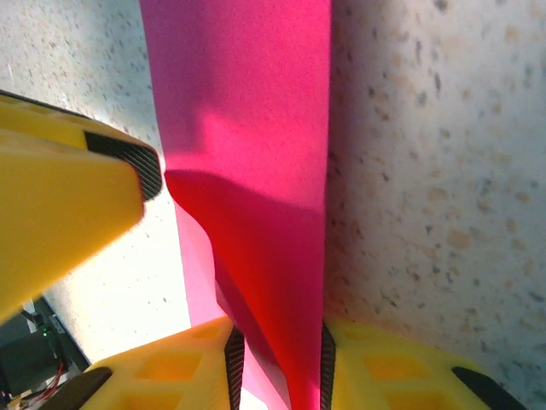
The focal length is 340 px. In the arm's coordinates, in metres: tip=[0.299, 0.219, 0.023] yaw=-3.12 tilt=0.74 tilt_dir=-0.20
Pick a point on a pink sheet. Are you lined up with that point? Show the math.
Pink sheet: pixel (240, 66)
Where the gripper would land, going straight down: (289, 325)
Error right in the picture ≈ -0.022 m
Error up in the picture ≈ 0.071 m
Picture right, in the arm's axes = (cos(yaw), sin(yaw)) = (cos(-3.12), sin(-3.12)) = (-1.000, -0.022)
Picture up, in the arm's axes = (-sin(yaw), cos(yaw)) = (0.022, -1.000)
Move = error right · picture right + error up · picture up = -0.022 · (-1.000, -0.022) + 0.071 · (0.022, -1.000) = (0.024, -0.071) m
New position = tip + move = (0.299, 0.219) + (0.024, -0.071) = (0.323, 0.148) m
Length of the move = √(0.024² + (-0.071)²) = 0.075 m
Lined up (within 0.02 m)? 0.075 ≥ 0.02, so no
